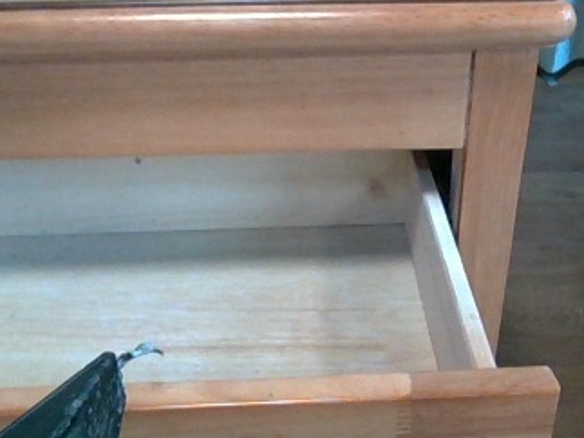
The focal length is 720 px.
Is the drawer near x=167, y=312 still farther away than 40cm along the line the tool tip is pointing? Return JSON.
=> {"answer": false}
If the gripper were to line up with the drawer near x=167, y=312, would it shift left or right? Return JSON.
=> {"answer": "left"}
